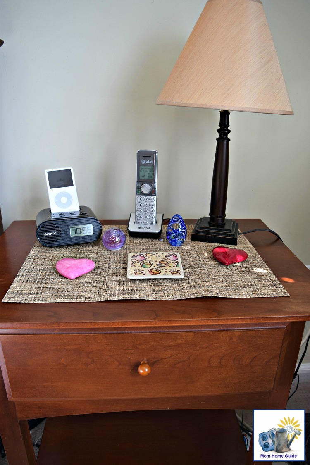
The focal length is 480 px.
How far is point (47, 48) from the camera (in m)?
1.110
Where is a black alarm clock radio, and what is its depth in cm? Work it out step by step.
Position in the image: (67, 227)
Edges: (36, 229), (101, 226)
Span in pixels = sqrt((101 - 36)**2 + (229 - 226)**2) = 65 px
True span ~ 13.4 cm
Depth = focal length * true span / span in pixels = 480 * 13.4 / 65 = 99.0 cm
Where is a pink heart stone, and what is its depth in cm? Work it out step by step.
Position in the image: (74, 267)
Edges: (56, 268), (94, 265)
Span in pixels = sqrt((94 - 56)**2 + (268 - 265)**2) = 38 px
True span ~ 7.3 cm
Depth = focal length * true span / span in pixels = 480 * 7.3 / 38 = 92.2 cm
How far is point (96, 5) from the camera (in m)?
1.094
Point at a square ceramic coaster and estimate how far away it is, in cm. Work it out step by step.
Position in the image: (154, 265)
Edges: (127, 265), (182, 266)
Span in pixels = sqrt((182 - 127)**2 + (266 - 265)**2) = 55 px
True span ~ 10.5 cm
Depth = focal length * true span / span in pixels = 480 * 10.5 / 55 = 91.6 cm
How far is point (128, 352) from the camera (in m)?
0.844
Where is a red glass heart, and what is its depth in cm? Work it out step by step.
Position in the image: (229, 255)
Edges: (212, 253), (247, 257)
Span in pixels = sqrt((247 - 212)**2 + (257 - 253)**2) = 35 px
True span ~ 7.1 cm
Depth = focal length * true span / span in pixels = 480 * 7.1 / 35 = 97.4 cm
